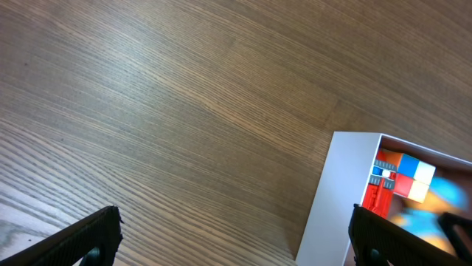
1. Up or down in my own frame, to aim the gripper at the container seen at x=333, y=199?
down
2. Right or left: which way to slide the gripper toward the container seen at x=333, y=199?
right
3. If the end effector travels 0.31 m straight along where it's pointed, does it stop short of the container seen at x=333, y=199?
no
